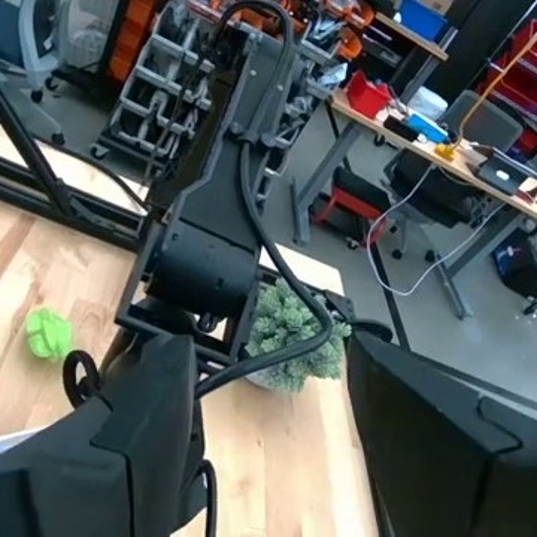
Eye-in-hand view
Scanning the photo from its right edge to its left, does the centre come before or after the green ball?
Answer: Before.
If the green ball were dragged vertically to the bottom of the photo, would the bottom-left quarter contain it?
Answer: Yes.
